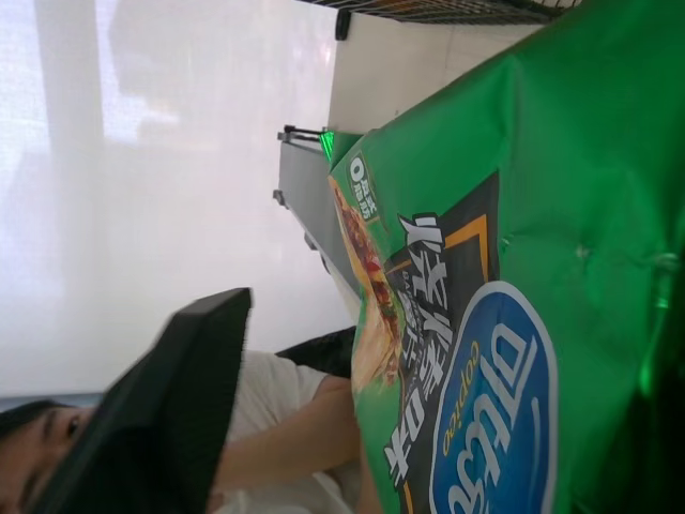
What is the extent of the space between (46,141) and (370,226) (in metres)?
0.96

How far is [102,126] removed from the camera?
86.2 cm

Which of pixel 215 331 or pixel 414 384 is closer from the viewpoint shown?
pixel 215 331

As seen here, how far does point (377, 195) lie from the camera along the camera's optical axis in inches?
5.05

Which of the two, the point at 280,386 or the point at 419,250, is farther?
the point at 280,386

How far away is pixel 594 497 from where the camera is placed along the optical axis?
62 mm

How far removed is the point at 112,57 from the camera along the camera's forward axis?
31.93 inches

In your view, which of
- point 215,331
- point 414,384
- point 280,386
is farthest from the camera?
point 280,386

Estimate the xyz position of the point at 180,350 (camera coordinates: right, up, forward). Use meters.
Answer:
(-0.026, -0.015, 0.069)

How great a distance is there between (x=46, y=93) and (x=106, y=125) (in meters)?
0.11

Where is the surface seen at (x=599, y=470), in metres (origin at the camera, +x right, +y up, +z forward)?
(0.038, -0.031, 0.061)

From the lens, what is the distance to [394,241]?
123 millimetres

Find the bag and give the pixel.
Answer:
(515,268)

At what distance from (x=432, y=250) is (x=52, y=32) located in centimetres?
97.2

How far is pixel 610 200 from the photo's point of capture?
0.207 feet

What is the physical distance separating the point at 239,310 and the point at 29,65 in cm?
97.5

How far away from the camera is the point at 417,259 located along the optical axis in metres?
0.11

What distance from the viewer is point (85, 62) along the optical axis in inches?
31.70
